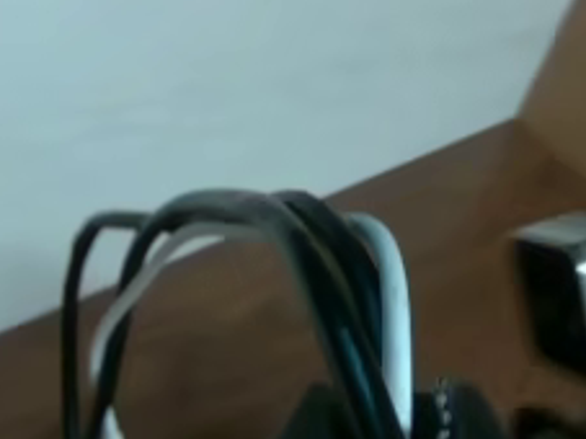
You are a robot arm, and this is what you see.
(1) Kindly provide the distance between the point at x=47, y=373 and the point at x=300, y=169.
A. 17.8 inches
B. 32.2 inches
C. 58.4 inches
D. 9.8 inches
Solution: D
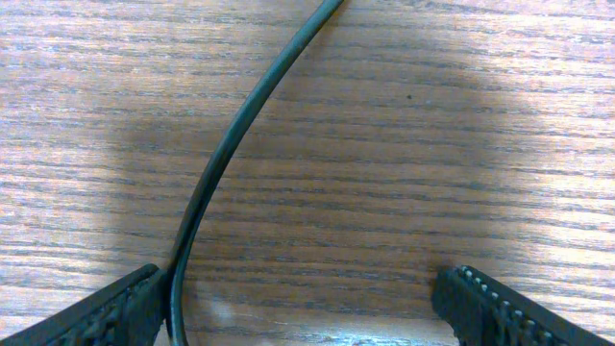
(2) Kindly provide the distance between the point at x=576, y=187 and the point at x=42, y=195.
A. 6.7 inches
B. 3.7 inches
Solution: A
